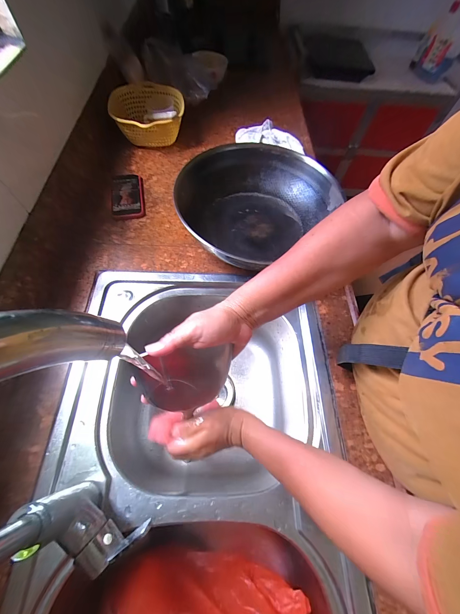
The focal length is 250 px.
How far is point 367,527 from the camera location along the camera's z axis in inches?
8.75

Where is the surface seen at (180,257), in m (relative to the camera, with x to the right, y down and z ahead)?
(-0.099, -0.101, 0.497)

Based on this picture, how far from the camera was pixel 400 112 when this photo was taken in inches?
43.43

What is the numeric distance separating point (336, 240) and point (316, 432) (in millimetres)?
291

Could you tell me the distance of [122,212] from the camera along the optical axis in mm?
527

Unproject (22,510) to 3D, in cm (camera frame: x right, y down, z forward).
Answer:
(-19.0, 18.6, 22.4)

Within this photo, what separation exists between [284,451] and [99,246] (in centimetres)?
48.3

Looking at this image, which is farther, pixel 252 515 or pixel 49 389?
pixel 49 389

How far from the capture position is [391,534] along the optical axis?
0.212 m

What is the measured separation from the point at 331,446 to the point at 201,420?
0.197 meters

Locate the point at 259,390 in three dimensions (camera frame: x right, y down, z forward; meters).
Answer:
(0.067, 0.192, 0.565)

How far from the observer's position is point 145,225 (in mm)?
525

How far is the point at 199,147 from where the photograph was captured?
653 millimetres

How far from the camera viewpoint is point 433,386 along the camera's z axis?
0.175 m

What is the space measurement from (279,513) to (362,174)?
1.581 m

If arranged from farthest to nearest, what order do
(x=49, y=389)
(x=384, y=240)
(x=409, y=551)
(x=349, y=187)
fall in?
1. (x=349, y=187)
2. (x=49, y=389)
3. (x=384, y=240)
4. (x=409, y=551)

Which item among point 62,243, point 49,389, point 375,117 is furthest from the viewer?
point 375,117

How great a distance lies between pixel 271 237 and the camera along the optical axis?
52.3 centimetres

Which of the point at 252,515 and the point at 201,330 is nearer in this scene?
the point at 201,330

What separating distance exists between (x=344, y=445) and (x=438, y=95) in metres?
1.519

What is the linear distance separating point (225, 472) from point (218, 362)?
10.26 inches

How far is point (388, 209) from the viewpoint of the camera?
25.2 cm
